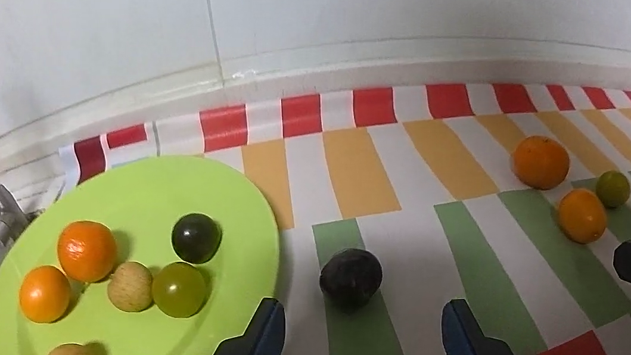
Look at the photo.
- Which one is farther, camera-wise: the dark fruit at (352, 275) or the green plate at (140, 199)?
- the green plate
- Width across the dark fruit at (352, 275), please.
- 2.7 centimetres
- I'd like to know the distance between the green fruit at (613, 189) and the green plate at (140, 199).
- 34.4 centimetres
- What's the distance to the green fruit at (613, 189) from the camera position?
- 22.2 centimetres
